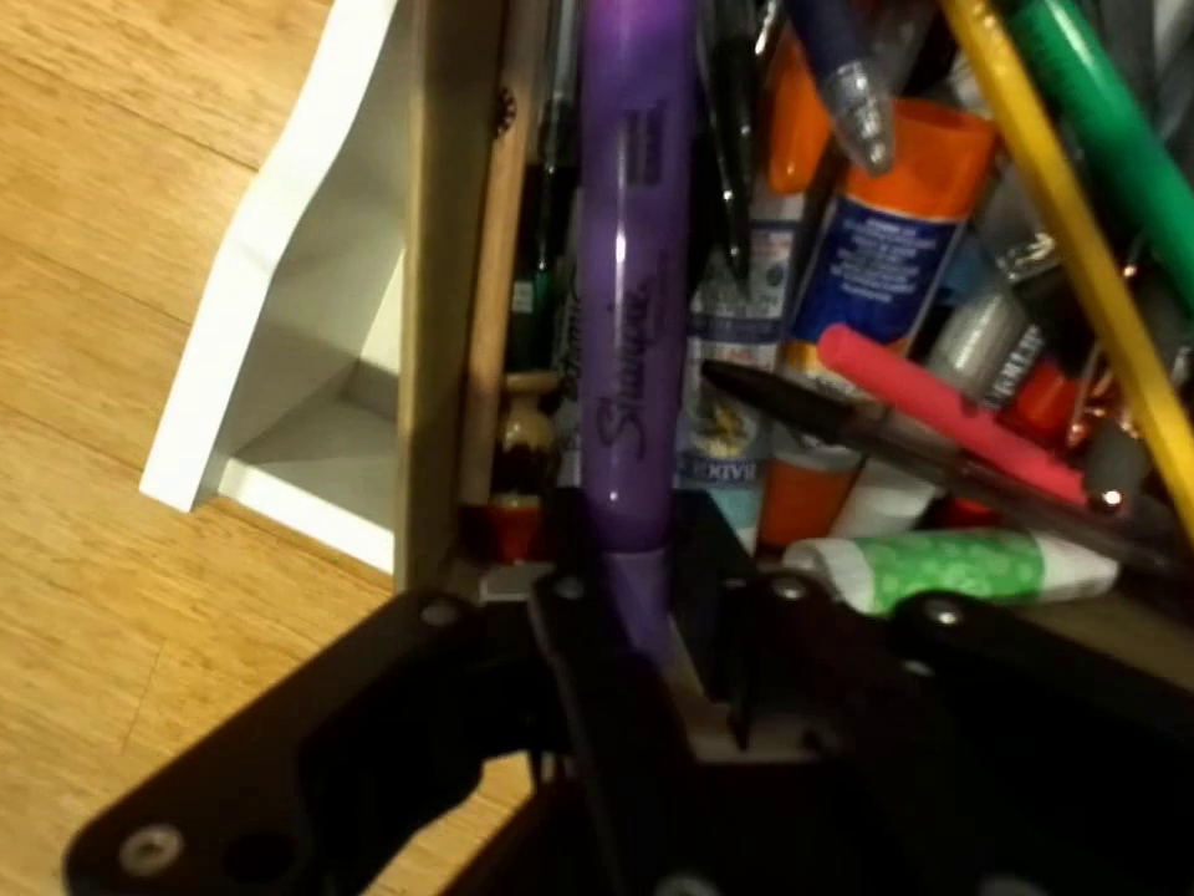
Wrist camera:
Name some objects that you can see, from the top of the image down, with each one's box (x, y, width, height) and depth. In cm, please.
- dark blue pen: [782, 0, 113, 177], 14.8 cm
- wooden pencil: [458, 0, 93, 506], 17.8 cm
- black pen: [506, 0, 75, 372], 18.1 cm
- black pen: [696, 0, 61, 285], 16.3 cm
- orange glue stick: [759, 98, 238, 448], 18.1 cm
- pink pen: [817, 325, 270, 180], 18.8 cm
- green and white tube: [784, 529, 334, 87], 19.9 cm

